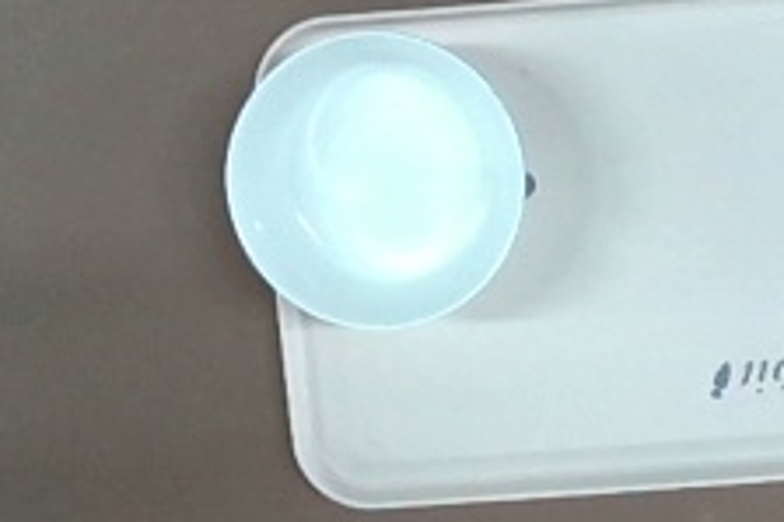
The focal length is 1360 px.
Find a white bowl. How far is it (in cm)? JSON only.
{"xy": [372, 152], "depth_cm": 57.4}
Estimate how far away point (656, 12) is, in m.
0.578
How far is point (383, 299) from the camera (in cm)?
57.1
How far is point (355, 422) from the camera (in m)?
0.612
